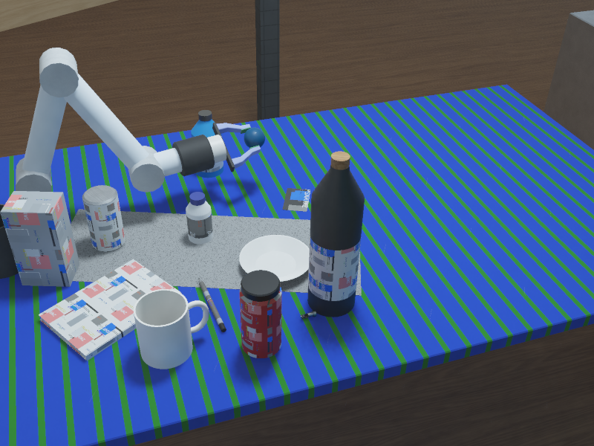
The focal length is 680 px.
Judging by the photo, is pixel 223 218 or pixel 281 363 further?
pixel 223 218

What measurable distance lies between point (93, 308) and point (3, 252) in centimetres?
21.1

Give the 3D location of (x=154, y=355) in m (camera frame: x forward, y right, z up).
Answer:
(1.099, -0.231, -0.215)

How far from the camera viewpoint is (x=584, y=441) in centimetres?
180.3

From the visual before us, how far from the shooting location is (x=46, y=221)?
1.18m

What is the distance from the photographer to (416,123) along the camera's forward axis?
1810 millimetres

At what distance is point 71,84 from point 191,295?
17.62 inches

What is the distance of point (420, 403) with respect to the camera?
1.89m

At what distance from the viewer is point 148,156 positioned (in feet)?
4.51

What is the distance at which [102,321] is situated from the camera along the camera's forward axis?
1.18 meters

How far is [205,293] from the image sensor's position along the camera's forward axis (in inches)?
49.19

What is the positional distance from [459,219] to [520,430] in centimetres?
71.9

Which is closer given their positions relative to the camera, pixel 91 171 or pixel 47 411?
pixel 47 411

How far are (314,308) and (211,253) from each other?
0.26 meters

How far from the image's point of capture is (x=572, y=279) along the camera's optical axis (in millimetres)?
1313

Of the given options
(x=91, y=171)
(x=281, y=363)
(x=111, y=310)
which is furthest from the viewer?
(x=91, y=171)

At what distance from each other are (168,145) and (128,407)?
0.80 meters

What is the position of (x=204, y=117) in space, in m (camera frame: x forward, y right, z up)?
(1.505, -0.206, 0.236)

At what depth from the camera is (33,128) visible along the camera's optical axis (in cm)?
129.8

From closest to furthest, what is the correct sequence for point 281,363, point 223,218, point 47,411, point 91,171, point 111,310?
point 47,411, point 281,363, point 111,310, point 223,218, point 91,171

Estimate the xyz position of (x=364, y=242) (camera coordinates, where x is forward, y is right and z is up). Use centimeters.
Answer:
(139.4, 13.9, -4.1)

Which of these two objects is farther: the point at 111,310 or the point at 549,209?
the point at 549,209

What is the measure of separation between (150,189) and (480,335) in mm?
707
